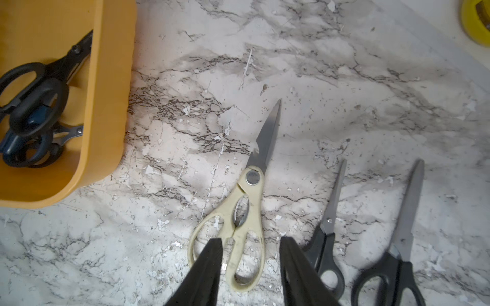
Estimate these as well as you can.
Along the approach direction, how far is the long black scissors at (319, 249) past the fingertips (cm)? 5.4
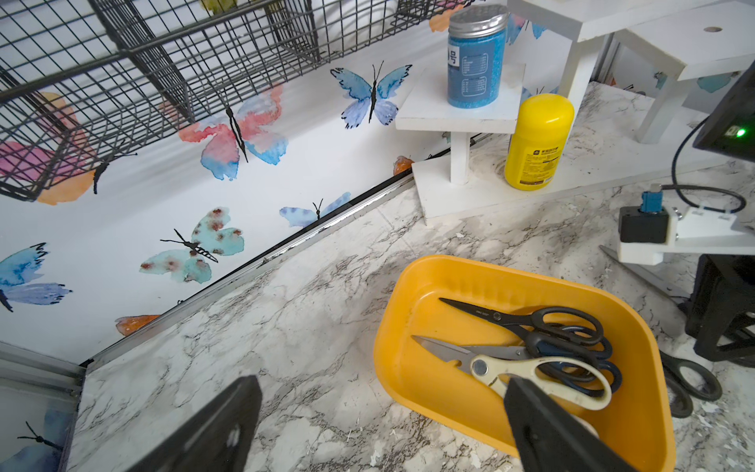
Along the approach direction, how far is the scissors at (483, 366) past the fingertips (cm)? 14.2
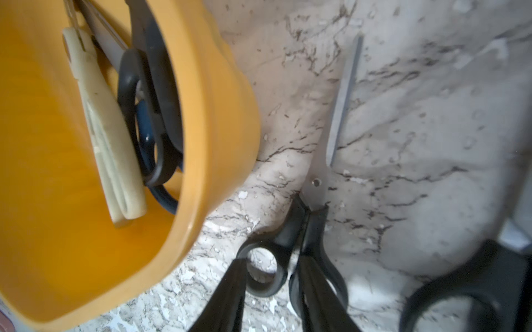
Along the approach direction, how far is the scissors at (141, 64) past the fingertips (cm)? 4.0
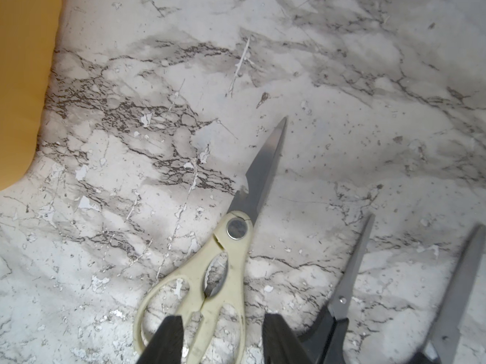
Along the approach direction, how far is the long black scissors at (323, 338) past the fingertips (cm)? 5.0
